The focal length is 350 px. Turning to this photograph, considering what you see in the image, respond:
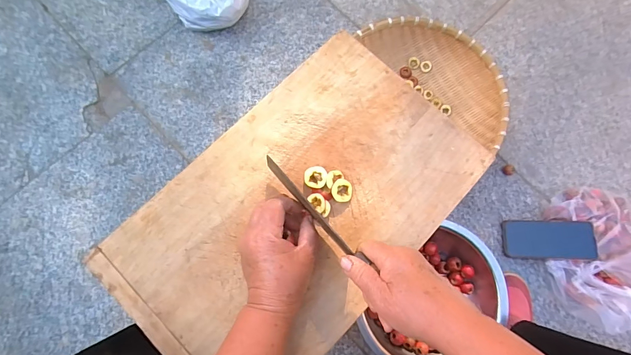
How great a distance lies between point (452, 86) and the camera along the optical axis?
0.798 metres

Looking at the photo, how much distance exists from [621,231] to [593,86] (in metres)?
0.349

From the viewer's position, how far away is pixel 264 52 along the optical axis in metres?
0.826

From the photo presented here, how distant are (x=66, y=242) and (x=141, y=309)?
0.442 m

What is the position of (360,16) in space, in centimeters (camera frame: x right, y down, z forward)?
(10.9, -39.0, 84.8)

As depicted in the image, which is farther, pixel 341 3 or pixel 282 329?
pixel 341 3

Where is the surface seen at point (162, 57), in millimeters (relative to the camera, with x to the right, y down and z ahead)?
(-360, -282, 821)

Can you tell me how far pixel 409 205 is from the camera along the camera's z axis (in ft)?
1.474

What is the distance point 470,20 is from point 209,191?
2.531 ft

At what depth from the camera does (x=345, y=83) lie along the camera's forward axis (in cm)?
48.1

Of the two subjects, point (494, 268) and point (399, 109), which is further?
point (494, 268)

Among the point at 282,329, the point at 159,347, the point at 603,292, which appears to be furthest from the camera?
the point at 603,292

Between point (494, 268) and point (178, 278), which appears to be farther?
point (494, 268)

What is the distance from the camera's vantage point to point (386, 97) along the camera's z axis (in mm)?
479

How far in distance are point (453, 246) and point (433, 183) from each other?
324 millimetres

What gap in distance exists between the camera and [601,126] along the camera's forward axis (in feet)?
2.636

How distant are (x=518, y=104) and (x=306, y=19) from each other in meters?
0.539

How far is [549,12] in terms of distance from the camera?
34.35 inches

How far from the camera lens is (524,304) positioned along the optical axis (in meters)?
0.672

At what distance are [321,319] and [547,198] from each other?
0.629m

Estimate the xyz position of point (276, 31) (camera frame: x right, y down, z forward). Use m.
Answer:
(-0.093, -0.350, 0.840)

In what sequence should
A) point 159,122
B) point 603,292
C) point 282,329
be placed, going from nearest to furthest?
1. point 282,329
2. point 603,292
3. point 159,122

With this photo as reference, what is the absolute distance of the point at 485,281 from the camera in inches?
26.62
